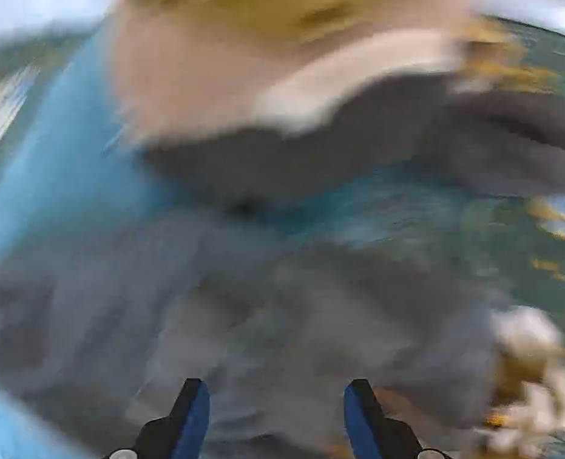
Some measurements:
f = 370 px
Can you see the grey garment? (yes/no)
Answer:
Yes.
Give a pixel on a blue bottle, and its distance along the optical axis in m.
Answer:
I can't find the blue bottle in this picture.
